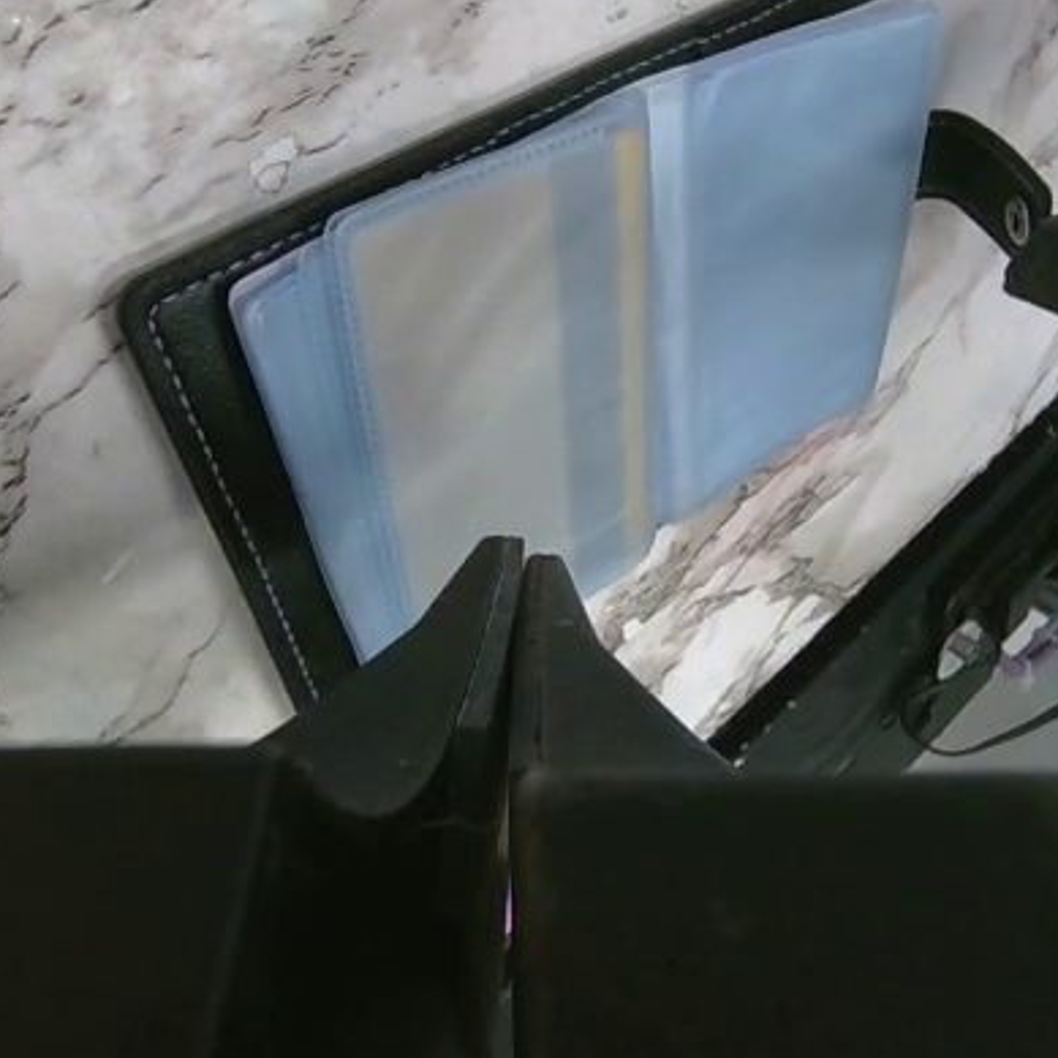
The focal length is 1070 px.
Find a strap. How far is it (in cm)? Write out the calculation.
Pixel: (972, 172)
Edge pixels: (962, 209), (1004, 142)
Span in the image = sqrt((1004 - 962)^2 + (209 - 142)^2) = 79 px
Actual span: about 1.7 cm
Depth = focal length * actual span / span in the image = 1070 * 1.7 / 79 = 23.0 cm
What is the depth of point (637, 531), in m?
0.214
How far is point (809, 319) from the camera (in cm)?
21.8
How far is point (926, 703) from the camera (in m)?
0.414
